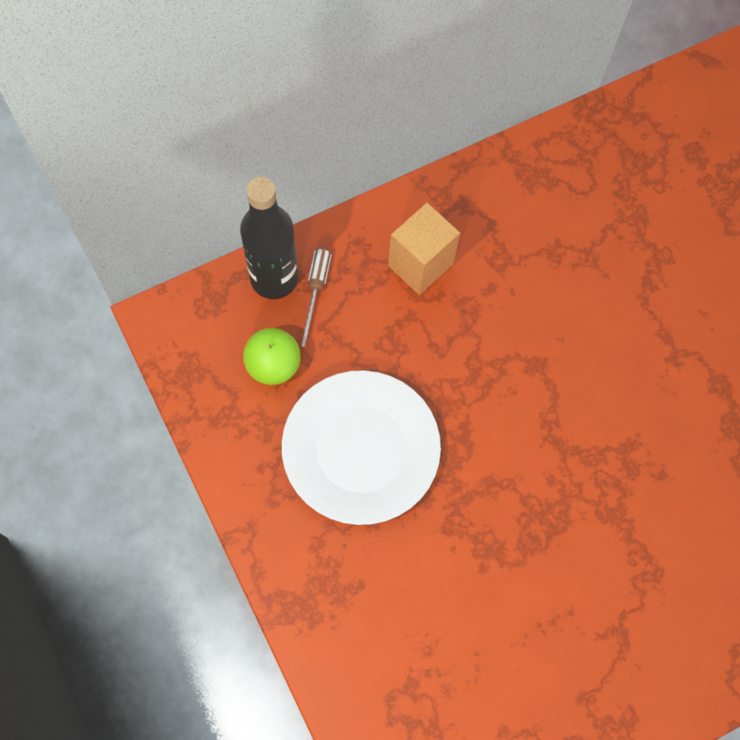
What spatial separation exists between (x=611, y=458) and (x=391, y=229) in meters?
0.394

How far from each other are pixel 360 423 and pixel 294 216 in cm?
97.2

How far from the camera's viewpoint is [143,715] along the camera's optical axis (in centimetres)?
195.2

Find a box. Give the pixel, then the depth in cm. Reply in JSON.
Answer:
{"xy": [423, 248], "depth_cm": 131.3}

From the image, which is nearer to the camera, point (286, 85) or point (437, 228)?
point (437, 228)

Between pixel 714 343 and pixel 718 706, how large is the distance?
0.429m

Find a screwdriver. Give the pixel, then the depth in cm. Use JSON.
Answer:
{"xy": [317, 282], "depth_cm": 137.5}

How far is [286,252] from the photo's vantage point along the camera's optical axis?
1279 millimetres

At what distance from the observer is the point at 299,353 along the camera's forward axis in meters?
1.326

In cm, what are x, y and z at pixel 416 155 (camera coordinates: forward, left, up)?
(224.3, -9.2, 42.7)

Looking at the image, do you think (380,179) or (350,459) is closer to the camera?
(350,459)

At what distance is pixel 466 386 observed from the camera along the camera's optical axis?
1358 millimetres

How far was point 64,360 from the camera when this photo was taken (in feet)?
7.072

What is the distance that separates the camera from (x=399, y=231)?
4.328 feet

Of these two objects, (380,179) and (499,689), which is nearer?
(499,689)

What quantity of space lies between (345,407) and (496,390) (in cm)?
18.5

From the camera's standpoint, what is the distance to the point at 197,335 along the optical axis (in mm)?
1371

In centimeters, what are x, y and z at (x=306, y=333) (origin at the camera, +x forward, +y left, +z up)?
(136.1, 7.7, 4.4)

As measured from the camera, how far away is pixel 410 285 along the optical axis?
54.83 inches
